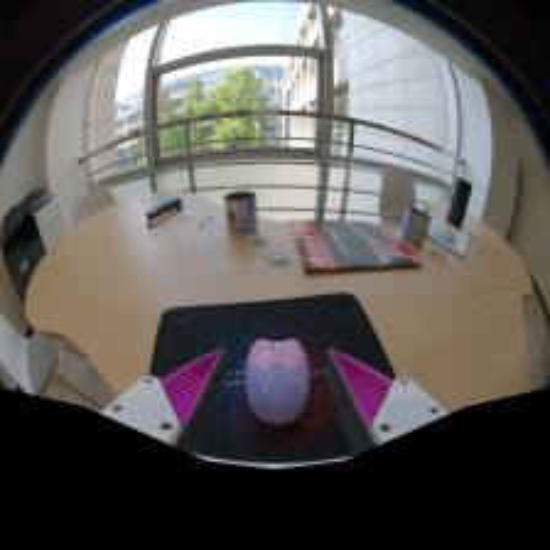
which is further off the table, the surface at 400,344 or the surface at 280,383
It's the surface at 280,383.
